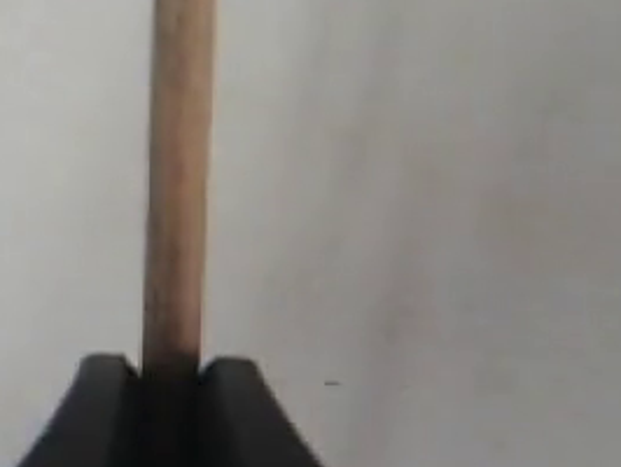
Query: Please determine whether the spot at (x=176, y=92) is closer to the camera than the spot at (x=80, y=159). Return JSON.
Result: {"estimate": true}
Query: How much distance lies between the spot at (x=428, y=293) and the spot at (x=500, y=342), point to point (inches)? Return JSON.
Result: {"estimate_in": 0.6}
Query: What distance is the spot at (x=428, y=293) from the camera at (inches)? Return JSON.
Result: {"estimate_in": 7.9}
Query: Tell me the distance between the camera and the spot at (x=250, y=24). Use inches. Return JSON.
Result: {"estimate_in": 7.4}
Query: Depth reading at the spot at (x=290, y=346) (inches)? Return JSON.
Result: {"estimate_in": 8.0}
